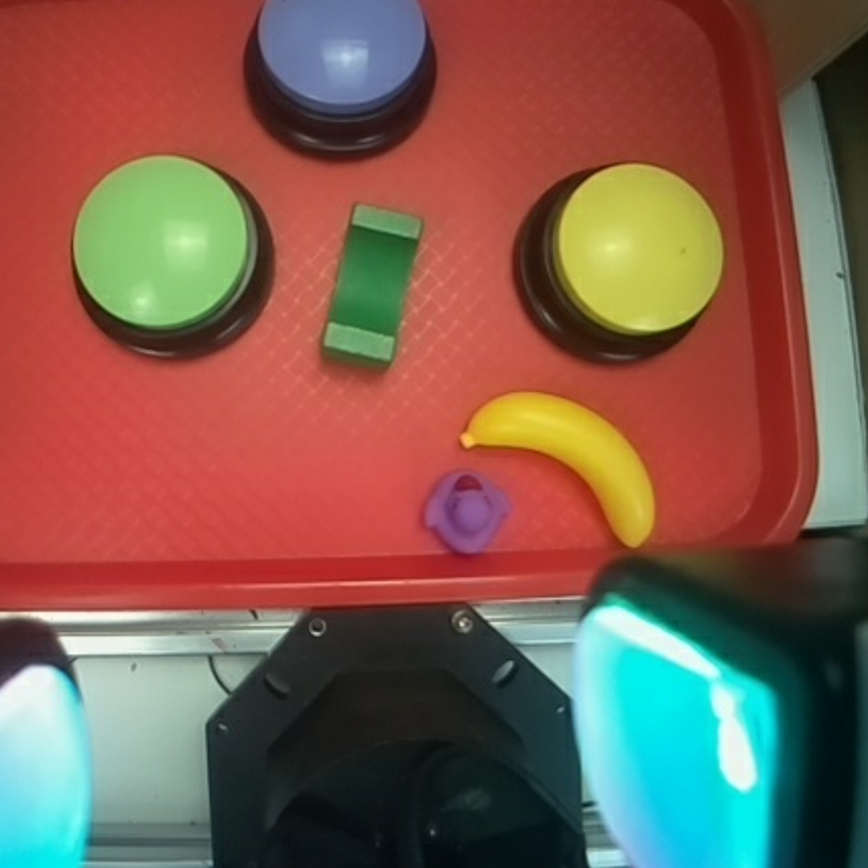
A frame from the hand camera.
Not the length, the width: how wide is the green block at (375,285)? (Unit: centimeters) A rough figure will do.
3 cm, roughly.
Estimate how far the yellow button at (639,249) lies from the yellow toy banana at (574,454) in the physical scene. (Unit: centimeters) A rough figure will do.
Looks like 9 cm.
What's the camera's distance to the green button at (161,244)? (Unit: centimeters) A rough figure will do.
Its depth is about 26 cm.
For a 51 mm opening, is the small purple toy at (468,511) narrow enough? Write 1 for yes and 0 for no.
1
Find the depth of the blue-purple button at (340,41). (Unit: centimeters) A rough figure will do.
The blue-purple button at (340,41) sits about 27 cm away.
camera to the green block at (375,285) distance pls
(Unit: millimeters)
Close to 286 mm.
